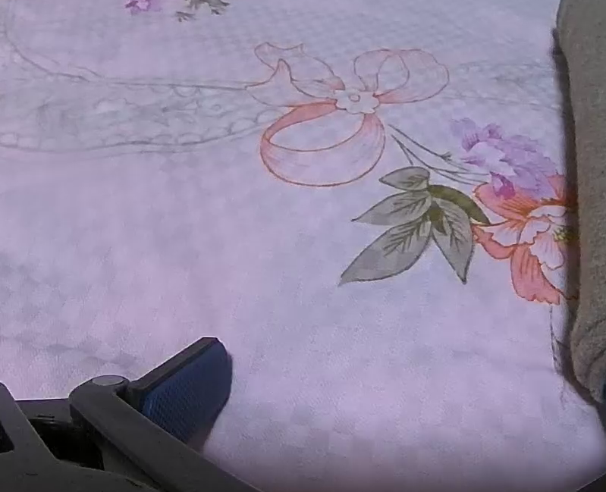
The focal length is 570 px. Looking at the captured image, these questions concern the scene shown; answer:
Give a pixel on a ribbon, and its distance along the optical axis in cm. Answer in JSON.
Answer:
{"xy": [287, 164], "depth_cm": 20.6}

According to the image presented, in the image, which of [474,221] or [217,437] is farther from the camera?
[474,221]

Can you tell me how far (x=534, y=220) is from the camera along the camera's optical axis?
0.19 metres

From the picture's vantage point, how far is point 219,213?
18.5 centimetres

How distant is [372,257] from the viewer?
0.572 feet

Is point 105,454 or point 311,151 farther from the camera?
point 311,151

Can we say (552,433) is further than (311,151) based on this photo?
No

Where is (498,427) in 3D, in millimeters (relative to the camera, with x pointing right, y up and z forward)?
(48, -47, 134)

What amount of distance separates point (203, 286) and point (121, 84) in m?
0.13

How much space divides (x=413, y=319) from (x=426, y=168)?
7.4cm

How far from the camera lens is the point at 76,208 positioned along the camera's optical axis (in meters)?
0.18

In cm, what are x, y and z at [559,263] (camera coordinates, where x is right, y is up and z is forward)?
(8.6, -0.7, 17.8)

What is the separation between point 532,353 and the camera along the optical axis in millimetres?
151

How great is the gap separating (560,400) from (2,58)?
0.29 m

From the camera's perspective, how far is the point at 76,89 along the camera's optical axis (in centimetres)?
24.0

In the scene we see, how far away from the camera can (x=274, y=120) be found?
0.23 metres

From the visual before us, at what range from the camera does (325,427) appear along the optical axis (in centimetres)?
13.3

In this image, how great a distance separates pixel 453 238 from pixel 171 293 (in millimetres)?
92
